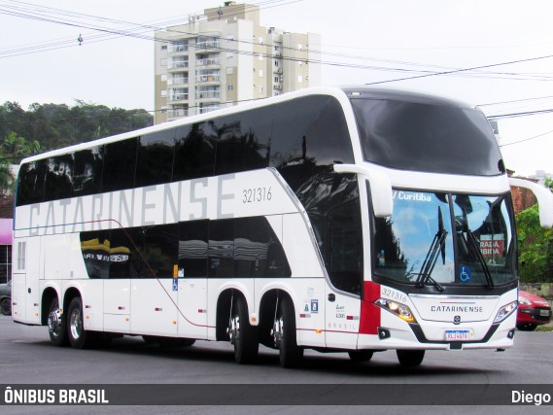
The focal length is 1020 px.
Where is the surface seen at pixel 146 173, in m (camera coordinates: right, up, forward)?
(-2.52, 0.66, 19.76)

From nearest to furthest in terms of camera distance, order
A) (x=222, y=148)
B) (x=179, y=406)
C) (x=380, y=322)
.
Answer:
(x=179, y=406) < (x=380, y=322) < (x=222, y=148)

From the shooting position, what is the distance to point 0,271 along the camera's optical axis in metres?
54.5

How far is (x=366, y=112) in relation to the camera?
1464 centimetres

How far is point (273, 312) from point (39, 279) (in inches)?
366

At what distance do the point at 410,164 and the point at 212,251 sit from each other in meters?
4.47

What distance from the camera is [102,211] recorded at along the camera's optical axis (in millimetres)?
21235

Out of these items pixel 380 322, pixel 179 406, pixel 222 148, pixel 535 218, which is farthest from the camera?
pixel 535 218

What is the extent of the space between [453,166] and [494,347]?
105 inches

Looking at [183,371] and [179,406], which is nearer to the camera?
[179,406]

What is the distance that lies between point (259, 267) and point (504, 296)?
3870 mm

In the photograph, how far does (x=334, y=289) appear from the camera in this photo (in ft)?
48.0

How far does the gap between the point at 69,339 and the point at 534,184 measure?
1152 centimetres

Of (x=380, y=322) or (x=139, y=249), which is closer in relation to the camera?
(x=380, y=322)

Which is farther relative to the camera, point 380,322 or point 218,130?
point 218,130

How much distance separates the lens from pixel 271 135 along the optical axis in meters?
16.3

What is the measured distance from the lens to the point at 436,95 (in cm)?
1554

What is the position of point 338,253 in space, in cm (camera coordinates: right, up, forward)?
(89, -65, 1461)

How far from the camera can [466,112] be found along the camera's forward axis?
15.6m

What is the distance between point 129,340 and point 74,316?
3266 mm

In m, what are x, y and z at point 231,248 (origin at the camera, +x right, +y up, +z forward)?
(-0.75, -0.68, 17.06)

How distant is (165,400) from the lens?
463 inches

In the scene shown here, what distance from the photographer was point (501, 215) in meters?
15.2
